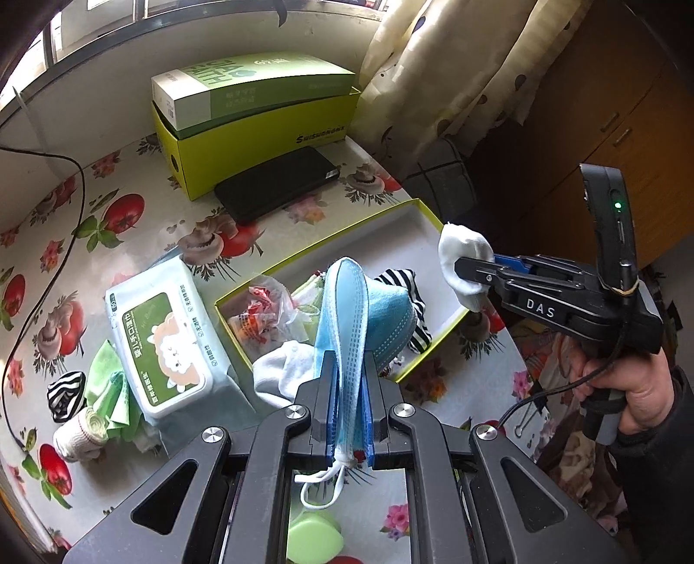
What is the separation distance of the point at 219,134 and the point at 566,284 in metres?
0.341

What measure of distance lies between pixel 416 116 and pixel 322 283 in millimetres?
380

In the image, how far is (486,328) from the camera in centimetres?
32.8

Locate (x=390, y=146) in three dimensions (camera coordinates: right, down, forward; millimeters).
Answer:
(89, -285, 468)

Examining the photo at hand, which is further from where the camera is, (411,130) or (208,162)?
(411,130)

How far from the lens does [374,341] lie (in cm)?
12.3

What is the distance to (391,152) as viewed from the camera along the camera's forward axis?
18.58 inches

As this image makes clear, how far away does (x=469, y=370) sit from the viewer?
0.975 feet

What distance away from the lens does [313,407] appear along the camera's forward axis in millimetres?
84

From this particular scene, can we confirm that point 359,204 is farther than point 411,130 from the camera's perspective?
No

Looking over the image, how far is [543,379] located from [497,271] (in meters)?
0.826

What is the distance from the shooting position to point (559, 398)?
0.681 meters

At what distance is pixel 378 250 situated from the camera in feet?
1.049

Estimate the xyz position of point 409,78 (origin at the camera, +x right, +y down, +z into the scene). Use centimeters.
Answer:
(10.0, -33.1, 30.8)

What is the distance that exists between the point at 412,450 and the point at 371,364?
4.4 cm

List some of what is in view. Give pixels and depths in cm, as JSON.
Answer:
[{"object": "black phone", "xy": [278, 182], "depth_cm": 31.7}, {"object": "shallow box lid", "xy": [417, 208], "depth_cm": 34.2}, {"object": "flowered table", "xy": [130, 208], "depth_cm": 25.6}, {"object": "tall green box", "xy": [260, 143], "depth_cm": 29.1}]

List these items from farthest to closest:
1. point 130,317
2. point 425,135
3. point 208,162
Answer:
1. point 425,135
2. point 208,162
3. point 130,317

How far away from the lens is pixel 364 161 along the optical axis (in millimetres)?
390
